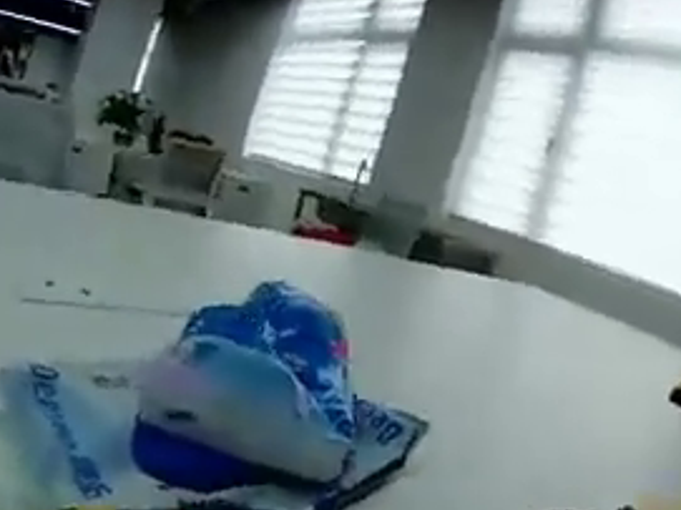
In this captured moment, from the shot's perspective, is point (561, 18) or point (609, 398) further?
point (561, 18)

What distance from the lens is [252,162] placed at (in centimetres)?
453.6

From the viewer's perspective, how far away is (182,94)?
5480 mm

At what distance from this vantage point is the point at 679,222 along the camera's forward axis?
6.782 ft

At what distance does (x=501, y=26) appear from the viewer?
2977 mm

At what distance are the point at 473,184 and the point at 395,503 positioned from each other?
2907 mm

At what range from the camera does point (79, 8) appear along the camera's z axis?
182.47 inches

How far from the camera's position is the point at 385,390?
0.430 m

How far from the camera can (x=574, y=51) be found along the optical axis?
2607 millimetres

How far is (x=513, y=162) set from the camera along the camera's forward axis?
2.831 metres

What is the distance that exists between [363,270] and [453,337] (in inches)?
13.88

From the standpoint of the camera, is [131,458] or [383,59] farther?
[383,59]

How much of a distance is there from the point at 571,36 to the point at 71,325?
9.857ft

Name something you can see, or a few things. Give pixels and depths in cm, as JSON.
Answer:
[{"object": "flat blue-white packet", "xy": [86, 423], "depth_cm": 21.9}]

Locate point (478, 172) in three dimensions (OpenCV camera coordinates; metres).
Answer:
(0.799, -0.485, 2.999)

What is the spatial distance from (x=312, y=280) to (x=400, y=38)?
321.7cm

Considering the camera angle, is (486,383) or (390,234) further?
(390,234)

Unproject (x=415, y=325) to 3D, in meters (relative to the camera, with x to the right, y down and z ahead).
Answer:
(0.099, 0.094, 0.698)
